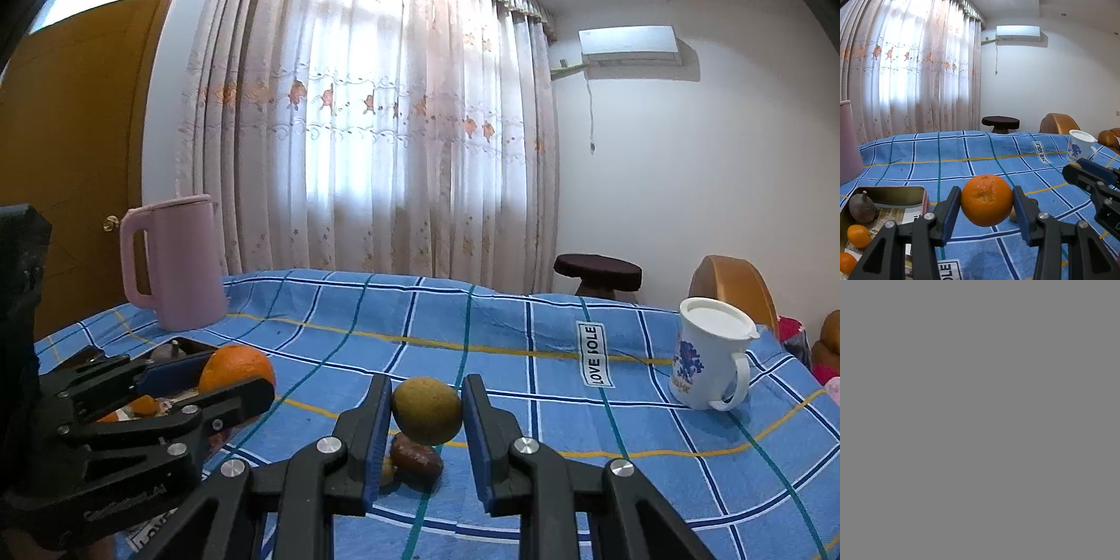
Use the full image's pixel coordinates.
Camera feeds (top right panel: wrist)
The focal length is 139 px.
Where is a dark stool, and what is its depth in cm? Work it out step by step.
Position in the image: (1001, 123)
Opposite edges: (982, 123), (1019, 126)
Apparent span = √((1019 − 982)² + (126 − 123)²) = 37 px
True span ≈ 57.7 cm
Distance = focal length × true span / apparent span = 139 × 57.7 / 37 = 216.8 cm
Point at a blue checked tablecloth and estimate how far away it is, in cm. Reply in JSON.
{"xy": [967, 154], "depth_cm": 38.5}
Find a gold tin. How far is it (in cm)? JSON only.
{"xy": [888, 192], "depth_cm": 18.1}
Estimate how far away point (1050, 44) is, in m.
1.723
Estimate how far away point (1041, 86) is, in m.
2.119
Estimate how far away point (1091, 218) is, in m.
0.179
